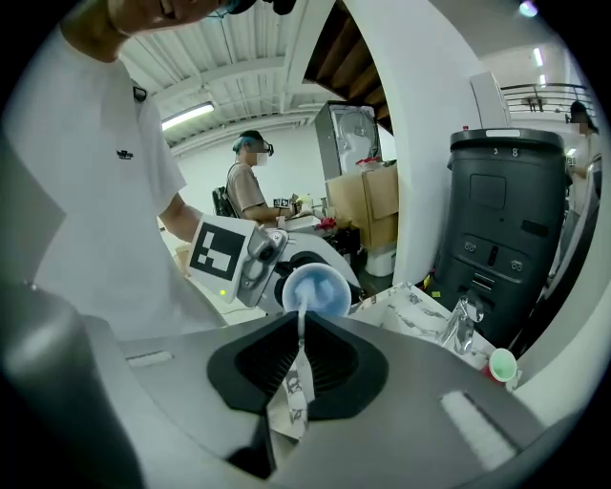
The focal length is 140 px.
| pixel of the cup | (x=319, y=287) |
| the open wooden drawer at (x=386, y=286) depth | Not in view. |
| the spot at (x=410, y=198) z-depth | 63.0 cm. |
